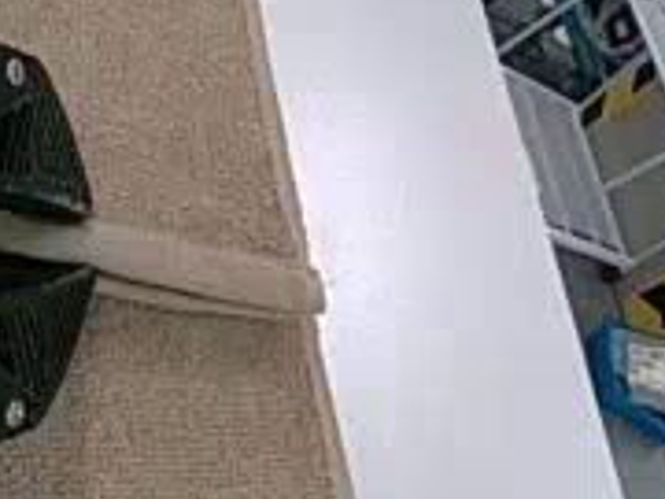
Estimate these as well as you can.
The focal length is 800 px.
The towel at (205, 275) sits 22 centimeters from the camera.
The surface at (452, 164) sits 38 centimeters from the camera.
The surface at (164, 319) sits 23 centimeters from the camera.
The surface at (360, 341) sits 29 centimeters from the camera.
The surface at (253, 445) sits 22 centimeters from the camera.
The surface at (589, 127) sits 233 centimeters from the camera.
